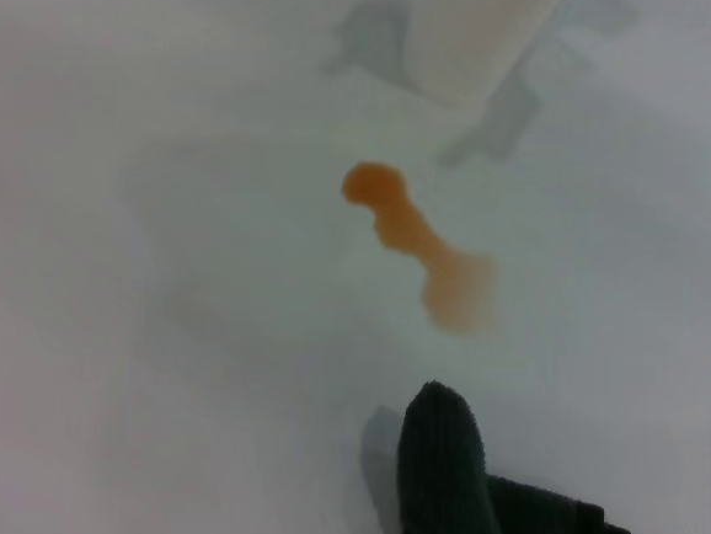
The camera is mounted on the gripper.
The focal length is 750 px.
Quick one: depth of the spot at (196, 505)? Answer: 9.5 in
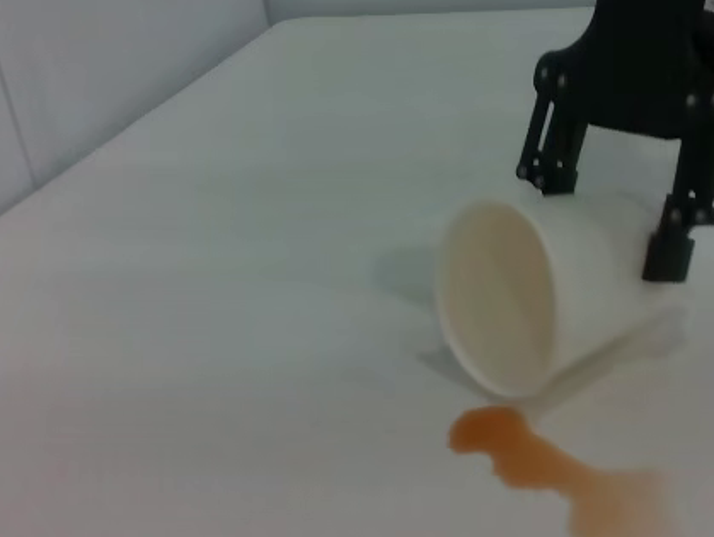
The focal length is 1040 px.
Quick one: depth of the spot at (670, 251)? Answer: 15.3 in
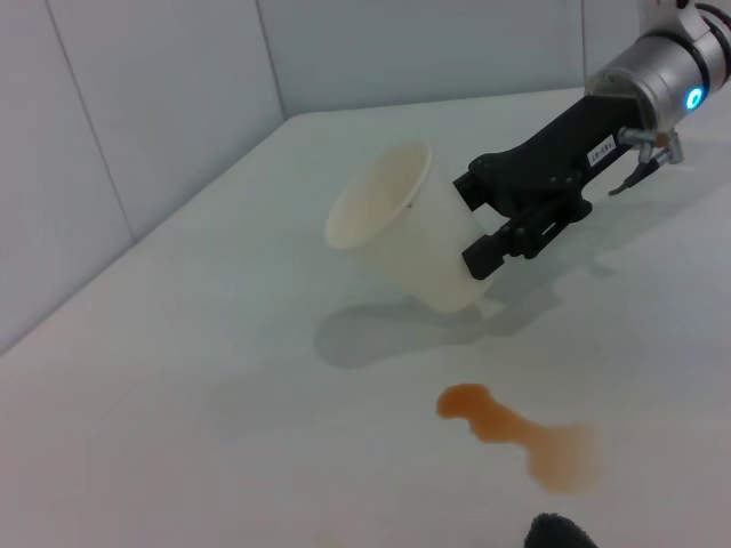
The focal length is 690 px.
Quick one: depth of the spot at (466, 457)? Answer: 13.0 in
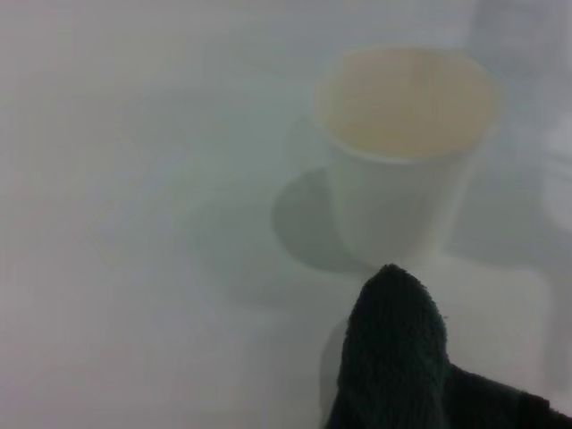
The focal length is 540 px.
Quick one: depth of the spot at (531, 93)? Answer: 12.9 in
